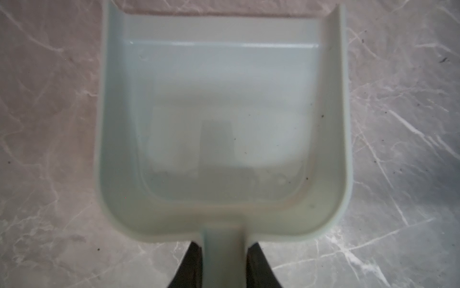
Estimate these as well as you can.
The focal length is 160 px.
Could you work out the full three-part move from my fingertips to the smooth pale green plastic dustpan? -> Move the gripper 0.001m right, 0.031m up and 0.042m forward.
